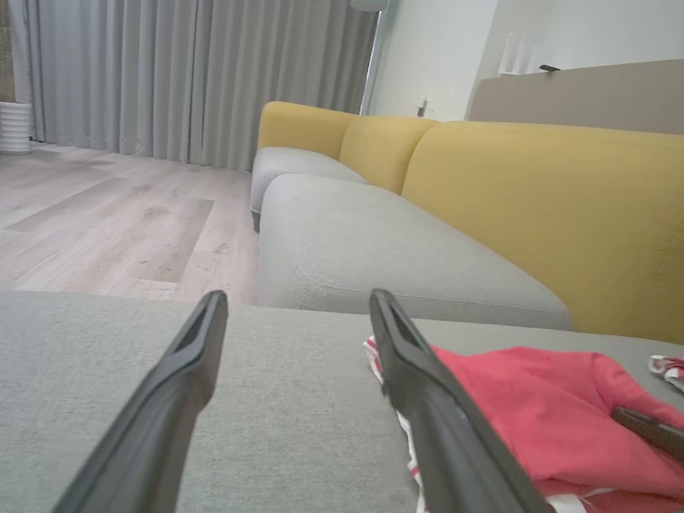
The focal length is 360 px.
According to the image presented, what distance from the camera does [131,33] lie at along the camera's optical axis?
9.433 ft

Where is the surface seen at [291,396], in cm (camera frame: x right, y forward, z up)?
(-3.7, 26.0, -10.3)

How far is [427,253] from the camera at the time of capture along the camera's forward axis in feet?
2.459

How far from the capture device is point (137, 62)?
2.955 m

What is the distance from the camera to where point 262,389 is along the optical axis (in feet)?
0.849

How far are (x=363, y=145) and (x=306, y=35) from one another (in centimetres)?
165.2

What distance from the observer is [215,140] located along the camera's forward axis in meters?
3.323

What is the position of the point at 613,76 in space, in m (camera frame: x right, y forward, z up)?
(0.782, 1.137, 0.521)

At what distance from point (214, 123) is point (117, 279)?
2.595 metres

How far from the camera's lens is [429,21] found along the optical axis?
234.5cm

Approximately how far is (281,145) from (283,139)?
0.148 feet

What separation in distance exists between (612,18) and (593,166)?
3.505ft

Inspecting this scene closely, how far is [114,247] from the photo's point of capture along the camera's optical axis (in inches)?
50.81

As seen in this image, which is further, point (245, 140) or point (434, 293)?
point (245, 140)

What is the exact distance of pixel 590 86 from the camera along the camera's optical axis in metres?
1.207

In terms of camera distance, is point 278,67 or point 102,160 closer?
point 102,160

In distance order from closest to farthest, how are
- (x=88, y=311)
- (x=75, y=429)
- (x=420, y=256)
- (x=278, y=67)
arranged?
(x=75, y=429)
(x=88, y=311)
(x=420, y=256)
(x=278, y=67)
